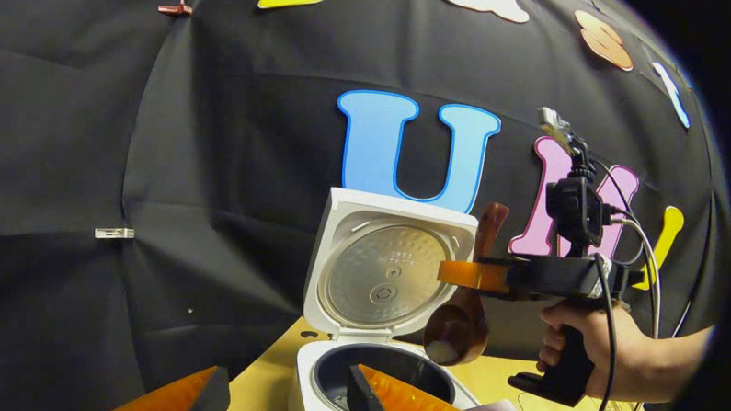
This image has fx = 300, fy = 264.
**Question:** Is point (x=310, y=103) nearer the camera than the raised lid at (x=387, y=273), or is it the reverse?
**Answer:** raised lid at (x=387, y=273)

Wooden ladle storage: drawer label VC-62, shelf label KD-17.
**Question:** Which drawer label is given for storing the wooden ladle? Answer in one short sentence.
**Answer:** The drawer label for the wooden ladle is VC-62.

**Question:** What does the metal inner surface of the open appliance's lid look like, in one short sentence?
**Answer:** It is a shiny, round silver plate with a dimpled texture.

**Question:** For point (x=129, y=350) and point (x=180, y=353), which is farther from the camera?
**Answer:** point (x=180, y=353)

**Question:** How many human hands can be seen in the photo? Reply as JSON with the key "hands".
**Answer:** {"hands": 1}

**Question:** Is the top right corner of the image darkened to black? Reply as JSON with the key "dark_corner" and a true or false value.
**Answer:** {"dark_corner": true}

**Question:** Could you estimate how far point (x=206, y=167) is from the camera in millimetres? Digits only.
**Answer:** 640

